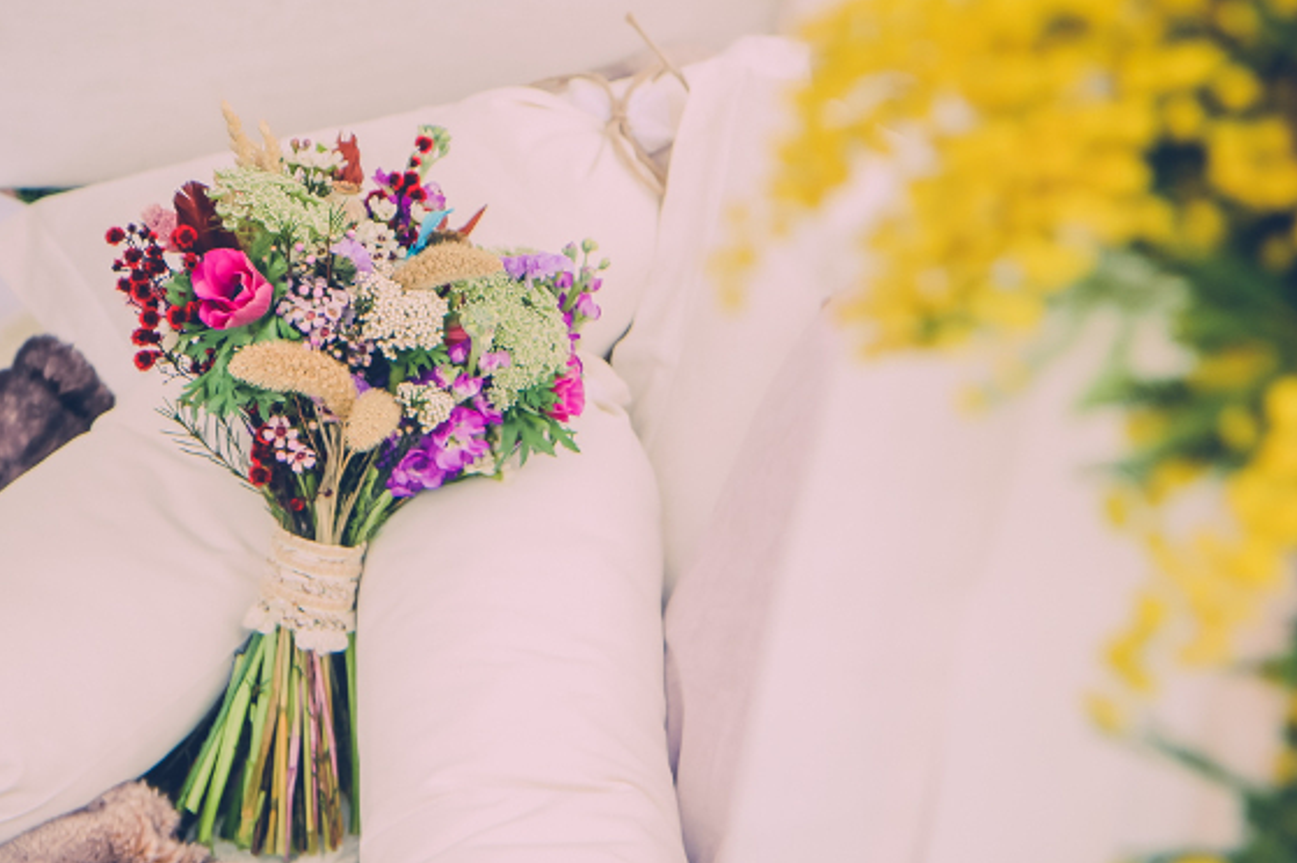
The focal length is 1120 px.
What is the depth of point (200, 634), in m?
0.615
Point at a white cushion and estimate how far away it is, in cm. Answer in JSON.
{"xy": [525, 755], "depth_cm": 53.9}
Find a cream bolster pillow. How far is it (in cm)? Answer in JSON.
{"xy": [45, 639], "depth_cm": 56.9}
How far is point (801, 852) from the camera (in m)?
0.376
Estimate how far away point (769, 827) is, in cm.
37.8
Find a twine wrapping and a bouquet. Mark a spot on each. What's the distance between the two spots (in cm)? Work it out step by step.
Twine wrapping: at (309, 592), depth ≈ 61.6 cm
Bouquet: at (335, 421), depth ≈ 58.2 cm
Difference across the image ≈ 9.7 cm
Depth difference = 61.6 - 58.2 = 3.4 cm
Straight-line distance = √(difference across the image² + depth difference²) = √(9.7² + 3.4²) = 10.3 cm
